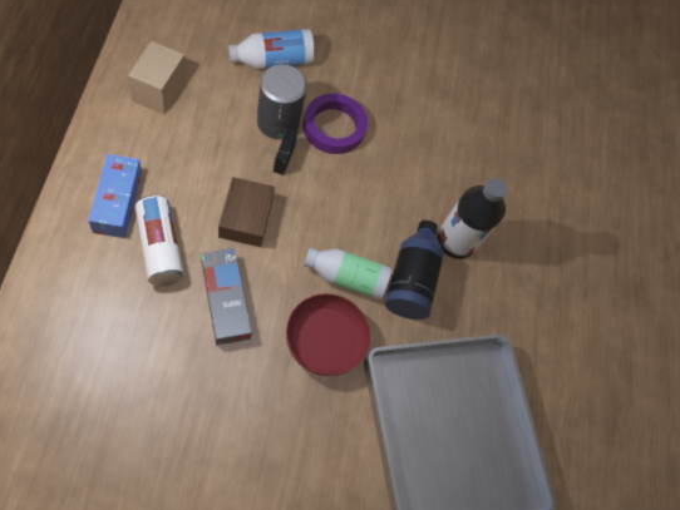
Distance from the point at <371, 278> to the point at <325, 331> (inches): 4.1 inches
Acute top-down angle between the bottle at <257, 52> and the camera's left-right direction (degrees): 13 deg
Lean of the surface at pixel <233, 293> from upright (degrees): 90 deg
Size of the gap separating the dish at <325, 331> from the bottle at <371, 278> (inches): 0.9 inches
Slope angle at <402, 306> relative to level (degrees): 90 deg
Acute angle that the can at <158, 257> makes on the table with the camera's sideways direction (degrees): 75 deg
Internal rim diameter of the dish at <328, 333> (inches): 4.7 inches
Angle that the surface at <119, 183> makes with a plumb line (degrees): 90 deg
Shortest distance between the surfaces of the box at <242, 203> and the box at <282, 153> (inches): 1.9 inches
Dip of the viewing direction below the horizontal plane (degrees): 64 deg
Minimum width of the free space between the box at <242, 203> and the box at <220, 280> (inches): 1.0 inches
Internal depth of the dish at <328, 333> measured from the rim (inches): 1.2 inches
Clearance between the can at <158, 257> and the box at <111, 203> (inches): 0.3 inches
